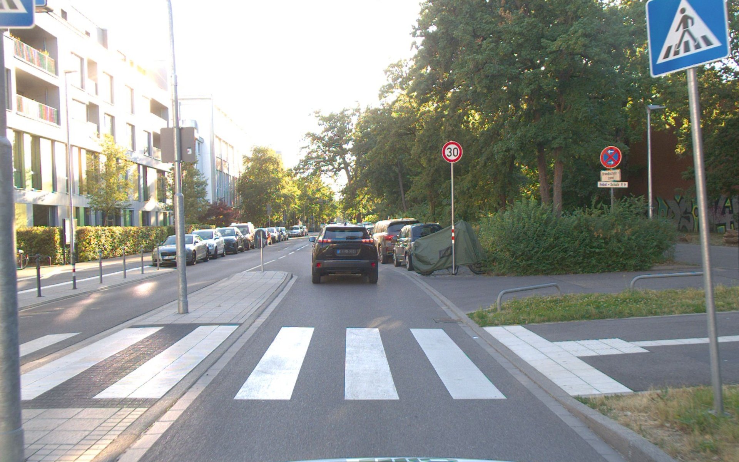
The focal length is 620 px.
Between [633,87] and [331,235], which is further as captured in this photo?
[633,87]

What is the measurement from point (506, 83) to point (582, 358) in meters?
11.1

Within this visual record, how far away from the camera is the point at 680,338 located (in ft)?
26.3

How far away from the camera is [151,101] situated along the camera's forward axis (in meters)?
55.8

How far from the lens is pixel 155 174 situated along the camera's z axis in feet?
185

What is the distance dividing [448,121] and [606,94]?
23.4 ft

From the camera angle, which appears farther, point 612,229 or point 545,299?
point 612,229

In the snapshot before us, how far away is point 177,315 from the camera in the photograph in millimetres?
10828

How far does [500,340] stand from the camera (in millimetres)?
8607

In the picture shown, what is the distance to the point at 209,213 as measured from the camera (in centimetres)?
6825

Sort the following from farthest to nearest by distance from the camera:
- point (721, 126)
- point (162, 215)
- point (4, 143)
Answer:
point (162, 215), point (4, 143), point (721, 126)

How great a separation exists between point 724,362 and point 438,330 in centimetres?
395

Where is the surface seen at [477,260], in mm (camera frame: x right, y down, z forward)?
(3007, 923, 18297)

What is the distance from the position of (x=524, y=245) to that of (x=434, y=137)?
1026 centimetres

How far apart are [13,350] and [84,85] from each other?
38.1m

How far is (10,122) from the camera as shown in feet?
106

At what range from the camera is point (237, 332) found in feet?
29.8

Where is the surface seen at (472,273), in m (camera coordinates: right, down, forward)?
(2.91, 1.30, 18.54)

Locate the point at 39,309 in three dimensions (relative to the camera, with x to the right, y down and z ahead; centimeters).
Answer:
(-731, 171, 1351)

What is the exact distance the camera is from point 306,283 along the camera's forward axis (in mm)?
16711

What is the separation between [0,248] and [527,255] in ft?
81.5

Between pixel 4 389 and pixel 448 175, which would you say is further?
pixel 448 175

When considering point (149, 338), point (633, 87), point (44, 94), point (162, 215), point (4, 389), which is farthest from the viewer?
point (162, 215)
